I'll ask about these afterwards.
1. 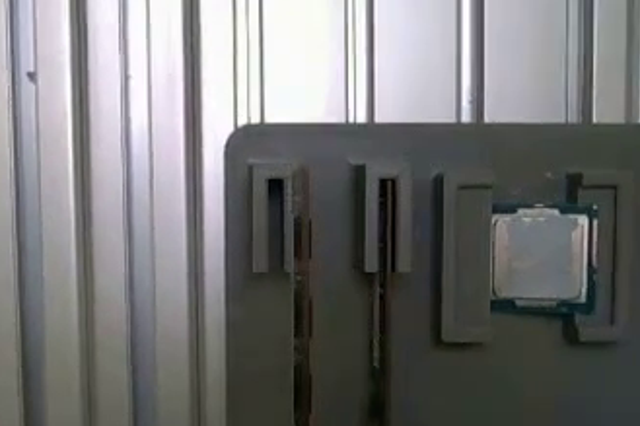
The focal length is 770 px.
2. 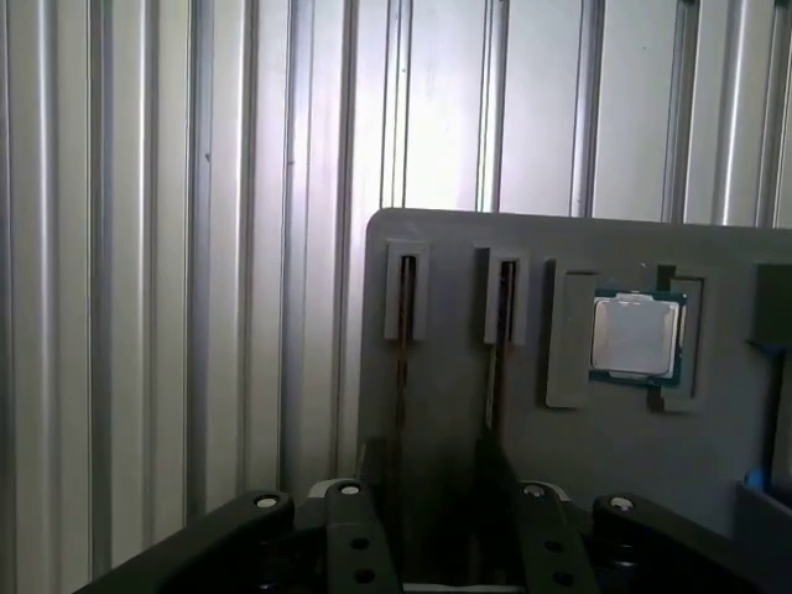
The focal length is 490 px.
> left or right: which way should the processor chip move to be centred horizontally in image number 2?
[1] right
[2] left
2
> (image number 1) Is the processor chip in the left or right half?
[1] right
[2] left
1
